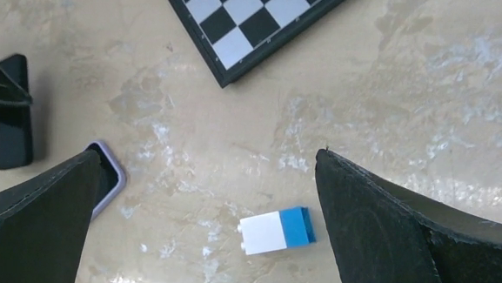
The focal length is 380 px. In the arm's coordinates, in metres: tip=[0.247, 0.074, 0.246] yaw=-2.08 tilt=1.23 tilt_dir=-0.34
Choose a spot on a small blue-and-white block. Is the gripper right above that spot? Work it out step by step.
Small blue-and-white block: at (278, 230)
Spot straight below the gripper: (320, 225)
Offset right in the image: about -0.029 m
Offset up in the image: about -0.005 m
Image right, in the arm's axes = (cos(yaw), sin(yaw)) = (cos(-2.08), sin(-2.08)) = (-0.487, -0.873)
Image up, in the arm's axes = (-sin(yaw), cos(yaw)) = (0.873, -0.487)
Move = offset right * image right + offset up * image up = -0.029 * (-0.487, -0.873) + (-0.005) * (0.873, -0.487) = (0.010, 0.028) m
Goal = tip + move = (0.247, 0.074) + (0.010, 0.028) = (0.257, 0.102) m
Distance to move = sqrt(0.010^2 + 0.028^2) = 0.030 m
Lined up (within 0.02 m)? 0.030 >= 0.02, so no
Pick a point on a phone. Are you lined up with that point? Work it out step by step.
Phone: at (112, 182)
Spot straight below the gripper: (320, 225)
Offset right in the image: about -0.229 m
Offset up in the image: about 0.058 m
Image right, in the arm's axes = (cos(yaw), sin(yaw)) = (cos(-2.08), sin(-2.08)) = (-0.487, -0.873)
Image up, in the arm's axes = (-sin(yaw), cos(yaw)) = (0.873, -0.487)
Move = offset right * image right + offset up * image up = -0.229 * (-0.487, -0.873) + 0.058 * (0.873, -0.487) = (0.162, 0.172) m
Goal = tip + move = (0.247, 0.074) + (0.162, 0.172) = (0.409, 0.246) m
Distance to move = sqrt(0.162^2 + 0.172^2) = 0.236 m
Lined up (within 0.02 m)? 0.236 >= 0.02, so no
